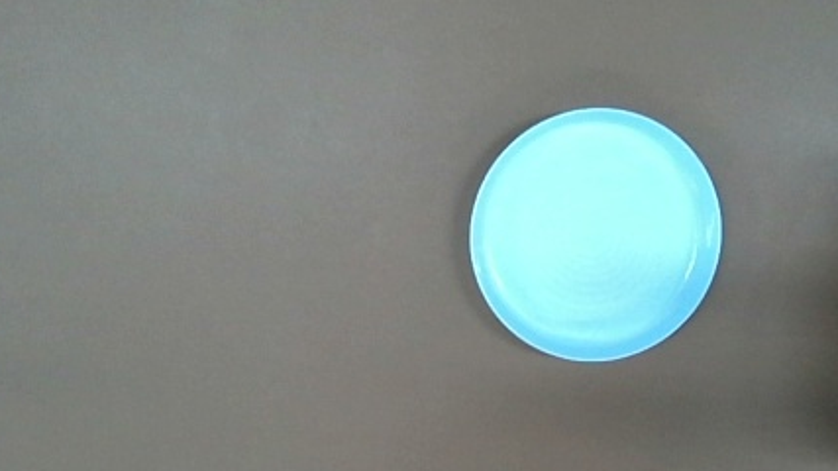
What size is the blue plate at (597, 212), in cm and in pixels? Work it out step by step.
Real size ≈ 18.4 cm
Edge pixels: (595, 108), (595, 360)
Size in pixels = 360 - 108 = 252 px
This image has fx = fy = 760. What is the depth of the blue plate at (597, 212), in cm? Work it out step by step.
Depth = focal length × real size / size in pixels = 760 × 18.4 / 252 = 55.5 cm
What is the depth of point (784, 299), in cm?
58.8
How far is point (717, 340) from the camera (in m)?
0.594
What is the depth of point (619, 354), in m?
0.575
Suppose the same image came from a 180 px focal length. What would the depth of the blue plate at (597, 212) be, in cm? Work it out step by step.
Depth = focal length × real size / size in pixels = 180 × 18.4 / 252 = 13.1 cm
